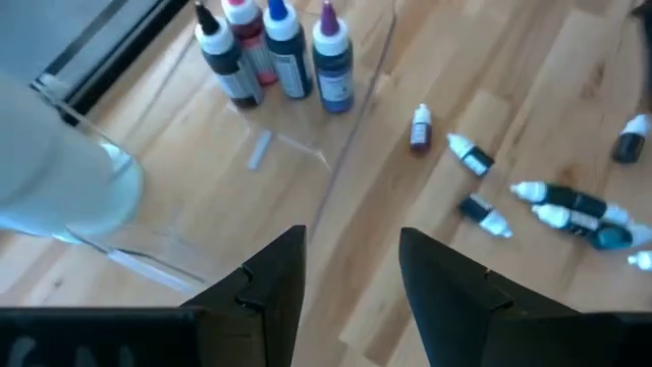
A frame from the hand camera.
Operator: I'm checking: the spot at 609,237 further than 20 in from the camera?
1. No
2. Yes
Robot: 1. No
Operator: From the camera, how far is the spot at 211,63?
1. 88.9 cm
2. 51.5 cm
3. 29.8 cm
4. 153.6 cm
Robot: 3. 29.8 cm
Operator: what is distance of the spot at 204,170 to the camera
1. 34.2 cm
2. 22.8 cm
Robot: 1. 34.2 cm
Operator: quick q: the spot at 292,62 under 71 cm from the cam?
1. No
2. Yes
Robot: 2. Yes
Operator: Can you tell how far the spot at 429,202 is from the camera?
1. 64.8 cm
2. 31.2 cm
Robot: 2. 31.2 cm
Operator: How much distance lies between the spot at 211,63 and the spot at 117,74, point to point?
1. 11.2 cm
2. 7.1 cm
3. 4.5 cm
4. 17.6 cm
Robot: 4. 17.6 cm
